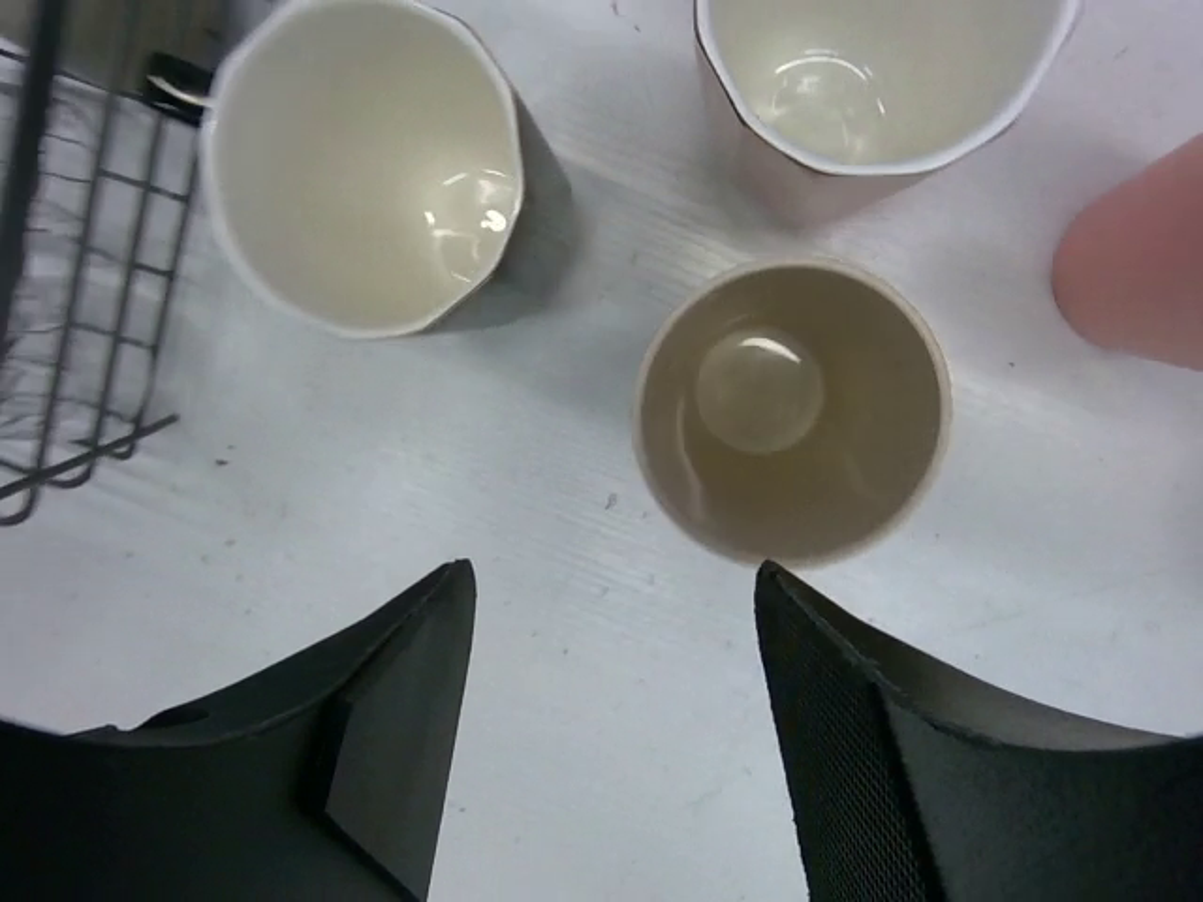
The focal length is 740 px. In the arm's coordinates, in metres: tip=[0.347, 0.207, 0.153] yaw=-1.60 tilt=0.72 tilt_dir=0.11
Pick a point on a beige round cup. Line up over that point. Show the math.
Beige round cup: at (792, 404)
Going straight down, the gripper lands at: (658, 448)
Error right in the picture ≈ 0.051 m
Error up in the picture ≈ 0.019 m
Picture right, in the arm's axes = (cos(yaw), sin(yaw)) = (cos(-1.60), sin(-1.60)) = (-0.029, -1.000)
Picture up, in the arm's axes = (-sin(yaw), cos(yaw)) = (1.000, -0.029)
Move = error right * picture right + error up * picture up = 0.051 * (-0.029, -1.000) + 0.019 * (1.000, -0.029) = (0.018, -0.052) m
New position = tip + move = (0.347, 0.207) + (0.018, -0.052) = (0.365, 0.155) m
Length of the move = sqrt(0.018^2 + (-0.052)^2) = 0.055 m
Already lined up (within 0.02 m)? 0.055 >= 0.02, so no
